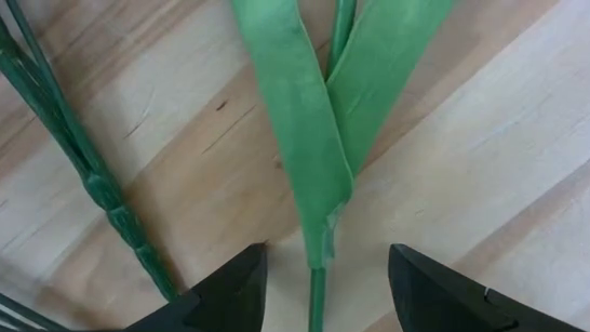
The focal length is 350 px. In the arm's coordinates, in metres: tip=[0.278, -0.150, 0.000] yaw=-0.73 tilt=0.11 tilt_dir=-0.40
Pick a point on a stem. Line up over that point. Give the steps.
Stem: pixel (319, 274)
Where the gripper would land: (322, 242)
Offset right in the picture ≈ 0.001 m
Offset up in the picture ≈ -0.016 m
Picture right, in the arm's axes = (cos(yaw), sin(yaw)) = (cos(-0.73), sin(-0.73)) = (0.745, -0.667)
Picture up, in the arm's axes = (-sin(yaw), cos(yaw)) = (0.667, 0.745)
Move = offset right × picture right + offset up × picture up = 0.001 × (0.745, -0.667) + (-0.016) × (0.667, 0.745) = (-0.010, -0.013) m
Target = tip + move = (0.278, -0.150) + (-0.010, -0.013) = (0.268, -0.163) m
Length of the move = √((-0.010)² + (-0.013)²) = 0.016 m
Lined up before moving (within 0.02 m)? 0.016 < 0.02, so yes
